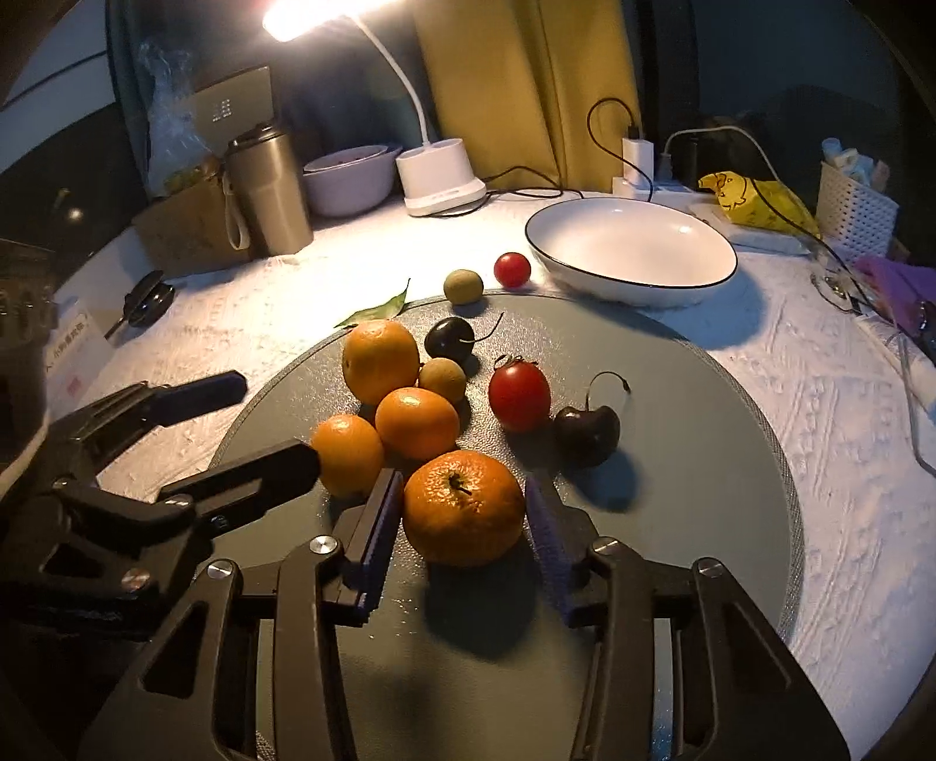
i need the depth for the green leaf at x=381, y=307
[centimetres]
26.1 cm
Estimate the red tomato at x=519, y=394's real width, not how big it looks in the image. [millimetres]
28 mm
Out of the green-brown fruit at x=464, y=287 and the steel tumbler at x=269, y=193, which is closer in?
the green-brown fruit
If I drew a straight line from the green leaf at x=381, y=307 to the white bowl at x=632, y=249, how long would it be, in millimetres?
217 mm
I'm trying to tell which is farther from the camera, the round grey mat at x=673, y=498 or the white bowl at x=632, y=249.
the white bowl
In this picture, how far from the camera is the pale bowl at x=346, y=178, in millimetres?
375 mm
